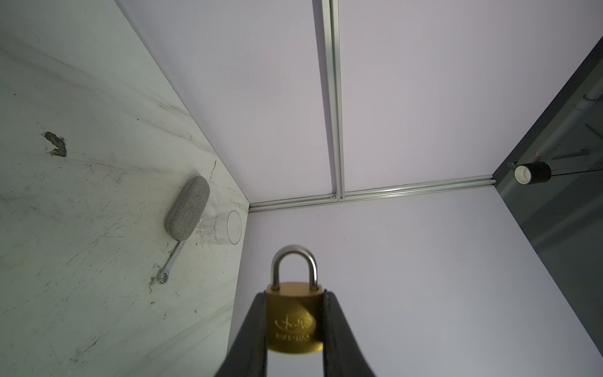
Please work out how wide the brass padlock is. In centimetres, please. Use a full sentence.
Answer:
For the brass padlock, the width is 2.2 centimetres.
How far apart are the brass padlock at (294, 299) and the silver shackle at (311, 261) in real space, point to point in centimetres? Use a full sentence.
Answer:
The 3D distance between the brass padlock at (294, 299) and the silver shackle at (311, 261) comes to 1.7 centimetres.
